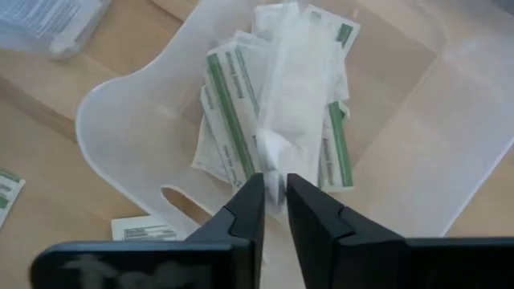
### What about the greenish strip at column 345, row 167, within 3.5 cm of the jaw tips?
no

